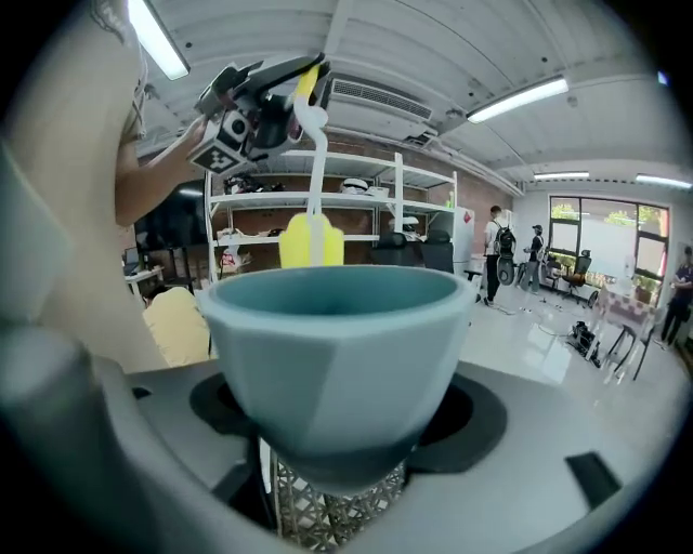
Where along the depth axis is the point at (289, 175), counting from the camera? Close to 1.890 m.
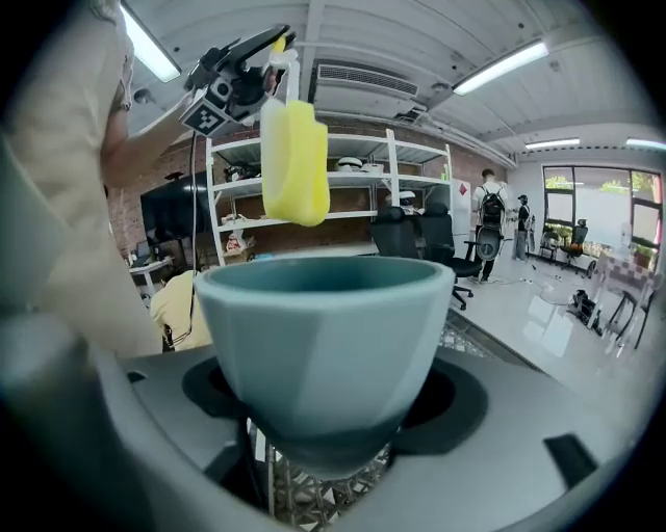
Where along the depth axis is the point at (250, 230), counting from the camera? Close to 2.042 m.
